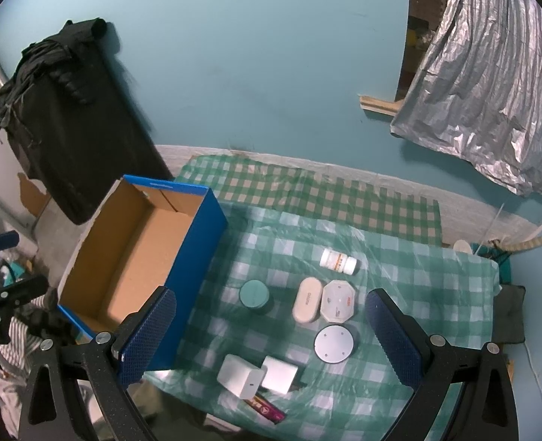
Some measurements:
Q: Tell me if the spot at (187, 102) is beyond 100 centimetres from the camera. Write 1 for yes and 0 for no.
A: 0
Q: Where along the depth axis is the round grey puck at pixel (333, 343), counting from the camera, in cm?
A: 28.9
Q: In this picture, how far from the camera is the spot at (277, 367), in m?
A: 0.282
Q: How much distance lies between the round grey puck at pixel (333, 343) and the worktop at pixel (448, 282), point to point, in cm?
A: 25.0
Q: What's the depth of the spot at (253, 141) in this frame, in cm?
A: 91.2
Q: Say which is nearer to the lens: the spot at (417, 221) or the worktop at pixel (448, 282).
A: worktop at pixel (448, 282)
